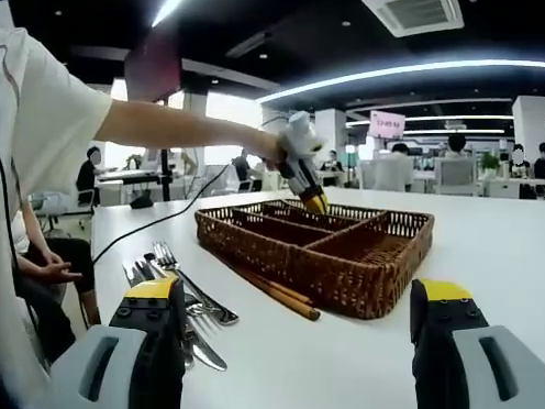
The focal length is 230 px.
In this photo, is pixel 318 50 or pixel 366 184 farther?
pixel 318 50

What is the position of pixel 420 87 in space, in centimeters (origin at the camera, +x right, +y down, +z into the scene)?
(291.7, -228.4, 350.2)

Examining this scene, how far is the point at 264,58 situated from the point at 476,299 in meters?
4.204

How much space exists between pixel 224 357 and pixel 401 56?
3924 millimetres

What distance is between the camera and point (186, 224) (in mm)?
526

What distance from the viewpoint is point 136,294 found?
8.9 cm

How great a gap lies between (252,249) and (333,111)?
588.7 cm

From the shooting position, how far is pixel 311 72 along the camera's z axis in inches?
148.06

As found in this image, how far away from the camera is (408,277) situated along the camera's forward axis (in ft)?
0.700

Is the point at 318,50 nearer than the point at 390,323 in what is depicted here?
No

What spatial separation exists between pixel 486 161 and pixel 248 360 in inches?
125.74

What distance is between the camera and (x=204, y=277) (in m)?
0.272

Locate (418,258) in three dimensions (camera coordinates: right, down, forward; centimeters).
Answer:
(17.7, 7.2, 24.2)

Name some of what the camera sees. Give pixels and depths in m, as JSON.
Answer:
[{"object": "tray", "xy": [363, 282], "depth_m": 0.178}]

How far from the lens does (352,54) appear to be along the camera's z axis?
290.0 cm

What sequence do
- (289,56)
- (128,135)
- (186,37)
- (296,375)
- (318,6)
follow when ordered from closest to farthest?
1. (296,375)
2. (128,135)
3. (318,6)
4. (186,37)
5. (289,56)

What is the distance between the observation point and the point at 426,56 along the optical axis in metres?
2.359

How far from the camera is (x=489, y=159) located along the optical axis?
73.85 inches
